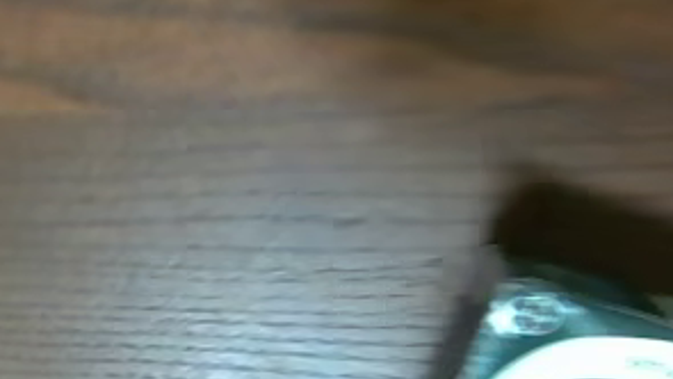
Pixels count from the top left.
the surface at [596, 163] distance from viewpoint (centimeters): 16.0
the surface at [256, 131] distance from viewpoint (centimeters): 16.3
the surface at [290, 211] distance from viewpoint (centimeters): 16.6
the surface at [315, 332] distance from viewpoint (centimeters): 17.1
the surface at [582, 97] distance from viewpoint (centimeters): 15.8
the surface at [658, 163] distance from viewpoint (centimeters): 15.9
